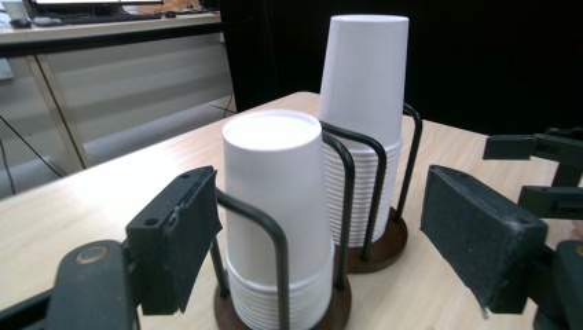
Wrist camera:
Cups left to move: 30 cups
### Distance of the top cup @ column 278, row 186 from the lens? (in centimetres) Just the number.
15.3

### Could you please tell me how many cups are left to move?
There are 30 cups left to move.

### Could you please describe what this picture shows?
Two stacks of white cups sit in holders with dark rods and brown round bases on a light wooden table, with black gripper jaws in the foreground and a desk in the background.

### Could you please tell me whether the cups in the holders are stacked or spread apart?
The cups are stacked together.

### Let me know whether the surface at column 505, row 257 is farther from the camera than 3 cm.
yes

